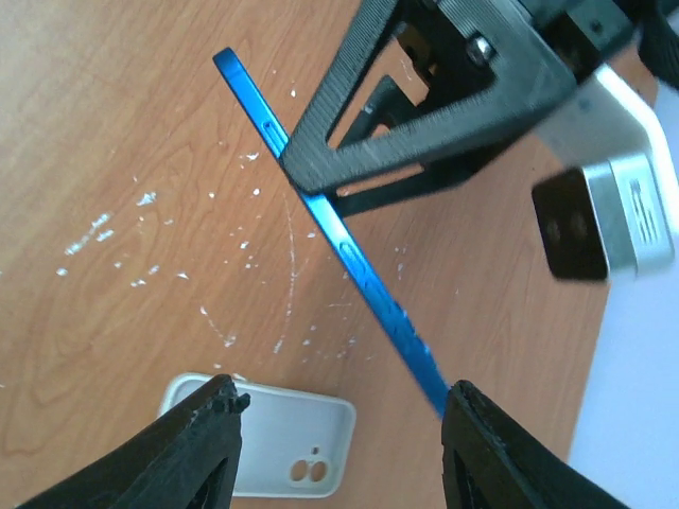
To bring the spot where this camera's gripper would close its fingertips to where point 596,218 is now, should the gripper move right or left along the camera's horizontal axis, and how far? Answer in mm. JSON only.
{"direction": "right", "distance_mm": 84}

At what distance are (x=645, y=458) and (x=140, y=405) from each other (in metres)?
0.54

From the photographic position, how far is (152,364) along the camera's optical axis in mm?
268

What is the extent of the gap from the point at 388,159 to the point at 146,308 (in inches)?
8.31

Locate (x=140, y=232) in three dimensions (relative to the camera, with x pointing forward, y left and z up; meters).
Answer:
(0.265, 0.128, 0.013)

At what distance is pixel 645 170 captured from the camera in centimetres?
13.3

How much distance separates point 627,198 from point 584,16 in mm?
59

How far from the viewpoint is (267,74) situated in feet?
1.03

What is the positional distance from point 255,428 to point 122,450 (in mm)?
260

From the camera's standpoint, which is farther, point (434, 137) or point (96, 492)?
point (434, 137)

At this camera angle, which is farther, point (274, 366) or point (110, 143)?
point (274, 366)

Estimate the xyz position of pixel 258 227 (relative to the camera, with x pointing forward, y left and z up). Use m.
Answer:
(0.308, 0.060, 0.019)

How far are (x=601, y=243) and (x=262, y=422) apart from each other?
0.26 meters

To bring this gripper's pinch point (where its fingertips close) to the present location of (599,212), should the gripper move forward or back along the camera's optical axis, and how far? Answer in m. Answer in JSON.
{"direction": "forward", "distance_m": 0.040}

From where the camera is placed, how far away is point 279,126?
129 millimetres

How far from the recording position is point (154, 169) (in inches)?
10.64

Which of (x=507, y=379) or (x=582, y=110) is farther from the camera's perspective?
(x=507, y=379)

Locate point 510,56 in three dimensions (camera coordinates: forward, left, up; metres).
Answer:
(0.108, -0.045, 0.051)

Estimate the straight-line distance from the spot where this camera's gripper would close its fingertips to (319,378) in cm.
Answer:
24.9

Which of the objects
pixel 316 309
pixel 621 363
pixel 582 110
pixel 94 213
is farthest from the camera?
pixel 621 363

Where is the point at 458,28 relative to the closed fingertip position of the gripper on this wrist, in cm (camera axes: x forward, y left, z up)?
(1.6, -3.1, 9.4)

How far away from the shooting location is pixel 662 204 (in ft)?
0.44

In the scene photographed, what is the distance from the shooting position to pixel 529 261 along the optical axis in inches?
19.19

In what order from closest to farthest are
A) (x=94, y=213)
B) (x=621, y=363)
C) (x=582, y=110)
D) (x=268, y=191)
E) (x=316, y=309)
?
(x=582, y=110) → (x=94, y=213) → (x=268, y=191) → (x=316, y=309) → (x=621, y=363)

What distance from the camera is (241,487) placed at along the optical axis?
296mm

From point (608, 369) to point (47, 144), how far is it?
2.121 ft

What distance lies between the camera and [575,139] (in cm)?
15.8
